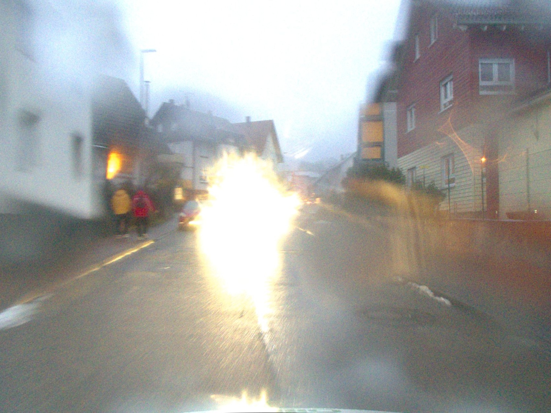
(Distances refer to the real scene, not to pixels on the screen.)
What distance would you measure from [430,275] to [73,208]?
10000 millimetres

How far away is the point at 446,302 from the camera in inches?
351

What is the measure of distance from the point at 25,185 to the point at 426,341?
381 inches

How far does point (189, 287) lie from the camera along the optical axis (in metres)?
9.86

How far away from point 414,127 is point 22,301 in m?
20.1

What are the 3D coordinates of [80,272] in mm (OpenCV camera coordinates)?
(-3793, 1218, 10780)

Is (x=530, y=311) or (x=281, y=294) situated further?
(x=281, y=294)

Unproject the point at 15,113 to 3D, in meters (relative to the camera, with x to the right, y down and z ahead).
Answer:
(-5.60, -1.90, 11.87)

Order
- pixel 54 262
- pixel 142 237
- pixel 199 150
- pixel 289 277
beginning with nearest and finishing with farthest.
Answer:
pixel 289 277, pixel 54 262, pixel 142 237, pixel 199 150

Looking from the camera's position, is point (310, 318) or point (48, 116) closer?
point (310, 318)

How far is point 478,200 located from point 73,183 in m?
12.5

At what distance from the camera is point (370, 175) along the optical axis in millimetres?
24645

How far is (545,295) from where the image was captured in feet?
28.8

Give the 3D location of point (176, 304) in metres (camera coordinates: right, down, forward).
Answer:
(-1.44, 1.36, 8.07)

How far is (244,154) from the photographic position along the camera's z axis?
2794 inches

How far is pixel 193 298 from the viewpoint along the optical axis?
339 inches

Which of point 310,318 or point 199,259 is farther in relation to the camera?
point 199,259

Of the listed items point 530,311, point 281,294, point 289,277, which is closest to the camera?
point 530,311

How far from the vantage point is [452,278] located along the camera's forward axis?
1072 centimetres

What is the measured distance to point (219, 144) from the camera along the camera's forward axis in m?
65.0

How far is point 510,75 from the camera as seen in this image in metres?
18.4

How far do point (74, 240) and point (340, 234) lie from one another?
11.8 m

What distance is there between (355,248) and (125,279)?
8590 millimetres
